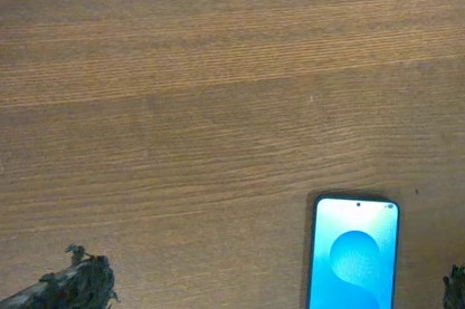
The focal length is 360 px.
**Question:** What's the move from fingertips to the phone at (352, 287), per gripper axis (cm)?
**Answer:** right by 5.8 centimetres / down by 17.2 centimetres / forward by 16.2 centimetres

